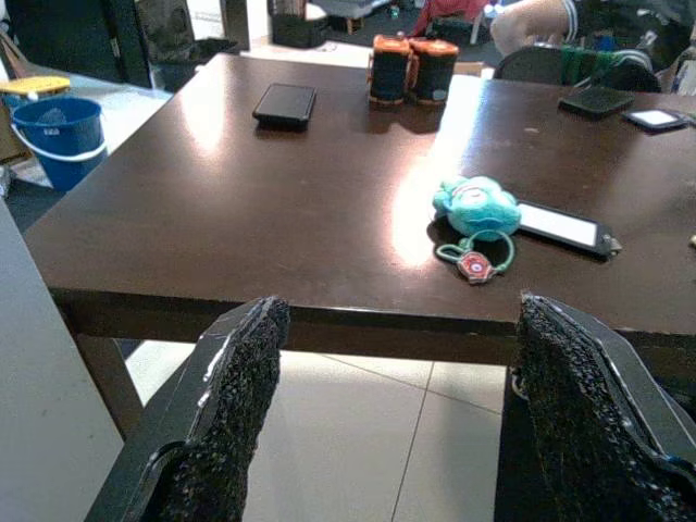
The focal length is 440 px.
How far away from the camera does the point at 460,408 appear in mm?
1038

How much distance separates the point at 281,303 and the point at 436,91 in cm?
66.9

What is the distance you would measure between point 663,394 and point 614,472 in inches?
0.59

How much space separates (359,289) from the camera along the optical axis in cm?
35.1

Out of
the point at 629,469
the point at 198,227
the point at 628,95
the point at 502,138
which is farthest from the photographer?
the point at 628,95

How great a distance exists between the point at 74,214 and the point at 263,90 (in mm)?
390

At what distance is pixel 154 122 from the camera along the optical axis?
1.850 feet

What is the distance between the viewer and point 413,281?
1.189 ft

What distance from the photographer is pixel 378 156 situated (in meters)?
0.545

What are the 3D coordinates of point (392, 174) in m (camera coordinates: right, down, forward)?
(0.045, -0.099, 0.506)

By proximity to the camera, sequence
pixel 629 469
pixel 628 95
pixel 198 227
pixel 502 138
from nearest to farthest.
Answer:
pixel 629 469 → pixel 198 227 → pixel 502 138 → pixel 628 95

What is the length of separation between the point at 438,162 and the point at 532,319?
46.5cm

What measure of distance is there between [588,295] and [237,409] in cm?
35.6

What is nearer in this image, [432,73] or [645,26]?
[432,73]

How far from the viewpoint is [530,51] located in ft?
3.596

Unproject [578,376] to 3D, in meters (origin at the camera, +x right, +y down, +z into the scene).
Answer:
(0.040, 0.020, 0.078)

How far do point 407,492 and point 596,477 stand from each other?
91.5 cm

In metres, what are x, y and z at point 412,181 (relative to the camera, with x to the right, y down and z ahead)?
(0.067, -0.090, 0.497)

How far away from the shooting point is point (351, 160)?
530 millimetres

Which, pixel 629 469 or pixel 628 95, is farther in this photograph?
pixel 628 95

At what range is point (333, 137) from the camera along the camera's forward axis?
0.577m

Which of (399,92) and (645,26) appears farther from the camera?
(645,26)

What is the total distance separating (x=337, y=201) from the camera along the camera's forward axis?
45.0 cm
